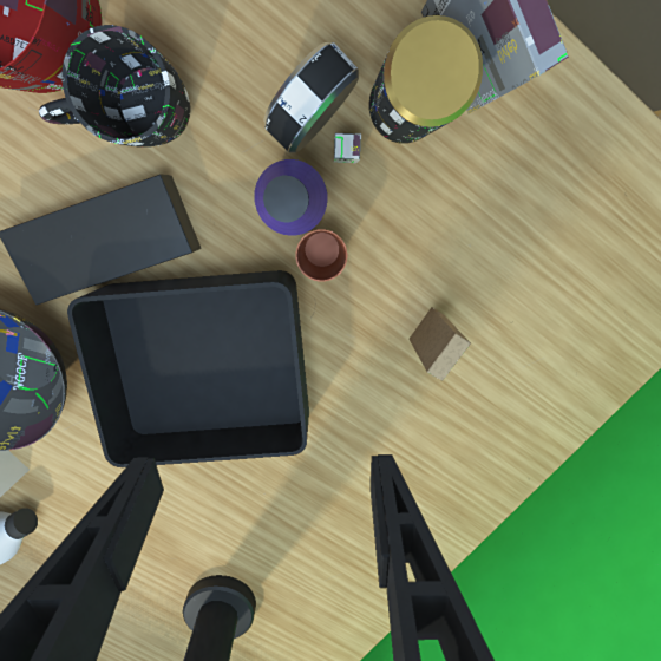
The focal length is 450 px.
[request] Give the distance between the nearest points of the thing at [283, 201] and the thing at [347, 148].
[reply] 2 cm
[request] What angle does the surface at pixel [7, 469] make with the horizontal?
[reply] 90°
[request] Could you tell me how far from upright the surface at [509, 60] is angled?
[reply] 0°
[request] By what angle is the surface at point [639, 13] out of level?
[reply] 90°
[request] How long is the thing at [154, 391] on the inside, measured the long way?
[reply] 19 cm
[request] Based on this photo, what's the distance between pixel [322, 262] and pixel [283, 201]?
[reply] 15 cm
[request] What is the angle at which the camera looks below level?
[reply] 73°
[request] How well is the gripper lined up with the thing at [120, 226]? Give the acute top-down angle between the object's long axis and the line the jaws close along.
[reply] 17°
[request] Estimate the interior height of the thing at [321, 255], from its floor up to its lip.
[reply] 4 cm
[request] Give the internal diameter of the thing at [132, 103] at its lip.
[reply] 7 cm
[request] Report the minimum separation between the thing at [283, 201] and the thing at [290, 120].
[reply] 1 cm
